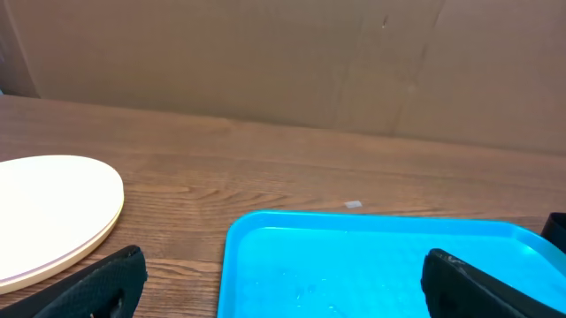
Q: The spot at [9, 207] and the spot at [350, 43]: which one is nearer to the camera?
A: spot at [9, 207]
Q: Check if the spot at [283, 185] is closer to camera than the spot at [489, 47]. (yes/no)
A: yes
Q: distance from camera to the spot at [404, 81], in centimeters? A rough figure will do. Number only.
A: 59
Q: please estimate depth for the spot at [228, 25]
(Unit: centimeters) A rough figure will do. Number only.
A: 52
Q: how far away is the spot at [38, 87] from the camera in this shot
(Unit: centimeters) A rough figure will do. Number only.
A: 58
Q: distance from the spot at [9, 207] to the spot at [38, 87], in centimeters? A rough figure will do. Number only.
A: 38
